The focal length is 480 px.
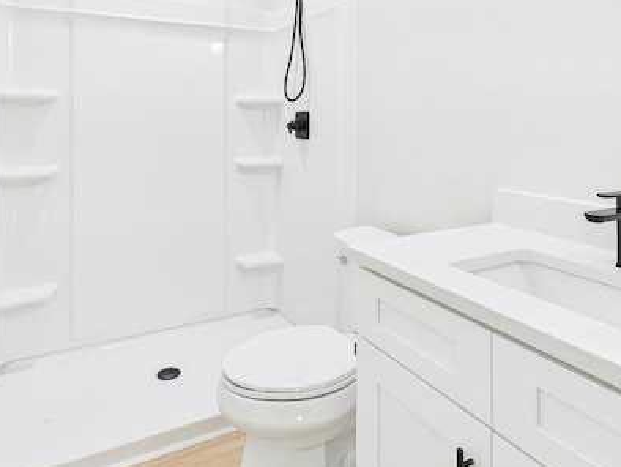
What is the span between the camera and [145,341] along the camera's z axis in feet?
8.22

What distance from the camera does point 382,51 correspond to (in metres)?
1.86

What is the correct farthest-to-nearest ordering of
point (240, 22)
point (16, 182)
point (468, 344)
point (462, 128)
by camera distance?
1. point (240, 22)
2. point (16, 182)
3. point (462, 128)
4. point (468, 344)

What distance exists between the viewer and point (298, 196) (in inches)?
98.6

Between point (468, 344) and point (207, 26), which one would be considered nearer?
point (468, 344)

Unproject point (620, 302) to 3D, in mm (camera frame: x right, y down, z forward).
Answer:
(613, 132, 1015)

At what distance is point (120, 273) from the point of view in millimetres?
2449

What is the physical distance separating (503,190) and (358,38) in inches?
37.3

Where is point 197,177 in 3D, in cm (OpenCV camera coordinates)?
(-62, -31, 258)

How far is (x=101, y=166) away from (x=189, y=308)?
2.91 feet

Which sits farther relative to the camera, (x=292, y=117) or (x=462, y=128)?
(x=292, y=117)

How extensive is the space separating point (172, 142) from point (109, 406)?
1285 mm

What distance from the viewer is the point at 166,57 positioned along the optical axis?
94.6 inches

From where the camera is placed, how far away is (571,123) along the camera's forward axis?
1.25 metres

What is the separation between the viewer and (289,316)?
8.88 feet

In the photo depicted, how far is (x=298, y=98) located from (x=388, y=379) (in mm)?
1656

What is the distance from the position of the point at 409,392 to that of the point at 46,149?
2.01 metres

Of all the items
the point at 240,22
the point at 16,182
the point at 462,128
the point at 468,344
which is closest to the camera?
the point at 468,344

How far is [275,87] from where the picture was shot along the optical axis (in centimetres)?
263

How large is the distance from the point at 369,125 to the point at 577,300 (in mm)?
1108

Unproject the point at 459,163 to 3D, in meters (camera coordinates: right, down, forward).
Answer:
(0.48, -0.23, 1.59)

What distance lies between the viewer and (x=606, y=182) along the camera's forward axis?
1191 millimetres

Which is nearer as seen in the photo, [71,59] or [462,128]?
[462,128]
